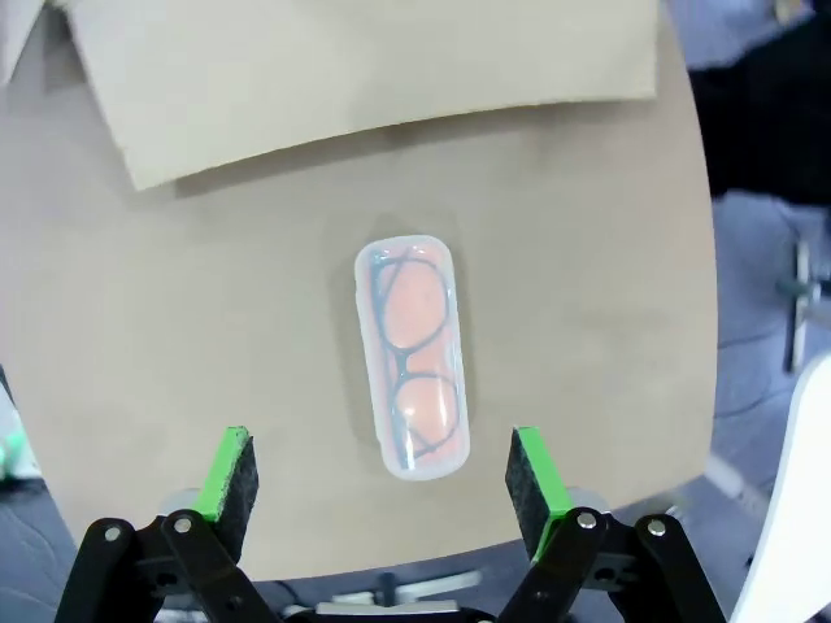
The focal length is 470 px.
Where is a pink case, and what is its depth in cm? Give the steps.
Pixel: (414, 357)
Opposite edges: (400, 236), (424, 479)
Apparent size = sqrt((424 - 400)^2 + (479 - 236)^2) = 244 px
Real size: about 16.7 cm
Depth = focal length * real size / apparent size = 470 * 16.7 / 244 = 32.2 cm
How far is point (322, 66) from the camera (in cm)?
21.9
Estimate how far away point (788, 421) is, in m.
0.400
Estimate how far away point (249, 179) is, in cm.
28.1
